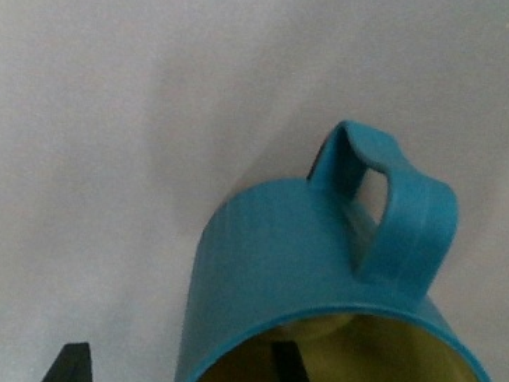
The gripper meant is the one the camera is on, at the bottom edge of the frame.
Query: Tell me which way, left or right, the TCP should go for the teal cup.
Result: right
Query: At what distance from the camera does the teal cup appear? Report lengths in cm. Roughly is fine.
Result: ~13 cm
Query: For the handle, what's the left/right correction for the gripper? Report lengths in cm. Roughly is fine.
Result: 5 cm right
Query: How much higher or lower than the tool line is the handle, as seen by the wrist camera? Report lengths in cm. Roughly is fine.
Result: 5 cm up
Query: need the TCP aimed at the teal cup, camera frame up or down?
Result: up
